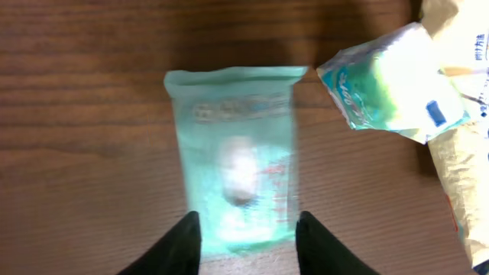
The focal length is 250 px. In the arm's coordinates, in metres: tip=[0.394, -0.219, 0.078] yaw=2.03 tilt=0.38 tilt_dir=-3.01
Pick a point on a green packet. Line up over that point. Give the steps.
Green packet: pixel (234, 168)
Going straight down, the gripper lands at: (229, 175)
Offset right in the image ≈ 0.004 m
Offset up in the image ≈ 0.005 m
Image right, in the arm's axes = (cos(yaw), sin(yaw)) = (cos(2.03), sin(2.03)) = (-0.443, 0.896)
Image up, in the arm's axes = (-sin(yaw), cos(yaw)) = (-0.896, -0.443)
Move = offset right × image right + offset up × image up = 0.004 × (-0.443, 0.896) + 0.005 × (-0.896, -0.443) = (-0.006, 0.001) m
Goal = tip + move = (0.394, -0.219) + (-0.006, 0.001) = (0.388, -0.218) m
Length of the move = √((-0.006)² + 0.001²) = 0.006 m
Lined up before moving (within 0.02 m)? 0.006 < 0.02, so yes
